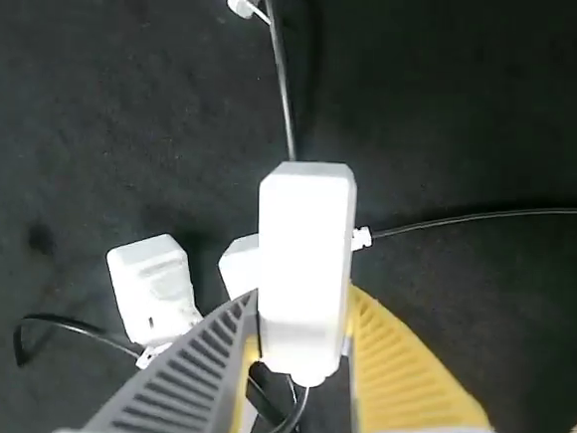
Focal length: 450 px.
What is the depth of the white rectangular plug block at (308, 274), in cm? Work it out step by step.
True size ≈ 2.4 cm
Opposite edges: (259, 274), (349, 275)
Size in pixels = √((349 - 259)² + (275 - 274)²) = 90 px
Depth = focal length · true size / size in pixels = 450 · 2.4 / 90 = 12.0 cm
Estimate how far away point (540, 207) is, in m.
0.179
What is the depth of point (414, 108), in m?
0.181
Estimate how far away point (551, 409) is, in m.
0.194
